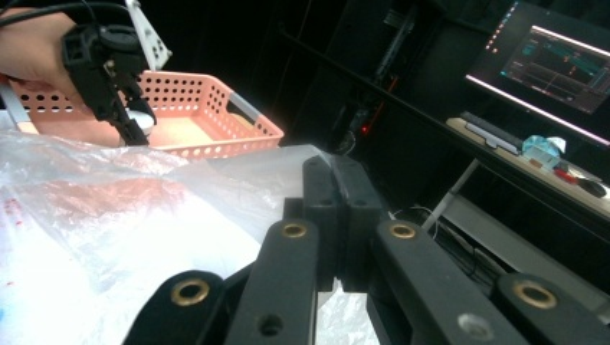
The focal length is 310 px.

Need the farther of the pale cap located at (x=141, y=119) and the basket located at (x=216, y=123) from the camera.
basket
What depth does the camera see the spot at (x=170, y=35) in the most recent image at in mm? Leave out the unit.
1284
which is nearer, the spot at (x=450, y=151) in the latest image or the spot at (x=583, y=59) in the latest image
spot at (x=583, y=59) in the latest image
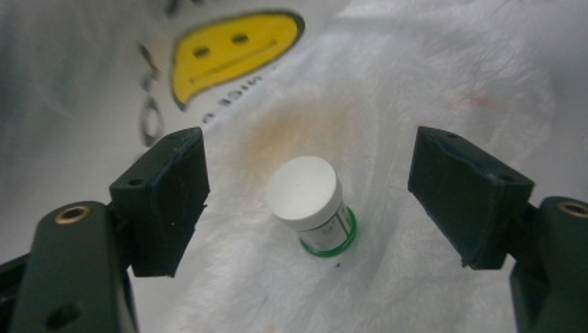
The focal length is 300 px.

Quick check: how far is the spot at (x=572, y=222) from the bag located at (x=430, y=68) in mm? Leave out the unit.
217
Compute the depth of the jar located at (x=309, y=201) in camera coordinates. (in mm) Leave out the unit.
155
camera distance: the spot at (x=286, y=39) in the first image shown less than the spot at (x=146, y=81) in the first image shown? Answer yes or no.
No
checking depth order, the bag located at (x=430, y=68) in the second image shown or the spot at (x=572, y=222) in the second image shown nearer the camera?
spot at (x=572, y=222) in the second image shown
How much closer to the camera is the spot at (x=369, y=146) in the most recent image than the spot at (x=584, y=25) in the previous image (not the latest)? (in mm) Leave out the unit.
948
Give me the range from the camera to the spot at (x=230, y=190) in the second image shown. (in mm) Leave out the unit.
254
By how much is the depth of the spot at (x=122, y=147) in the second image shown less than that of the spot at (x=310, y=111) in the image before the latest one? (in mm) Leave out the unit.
1186
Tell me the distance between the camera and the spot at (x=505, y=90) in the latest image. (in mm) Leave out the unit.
216
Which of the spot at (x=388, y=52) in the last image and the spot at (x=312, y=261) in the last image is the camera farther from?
spot at (x=388, y=52) in the last image
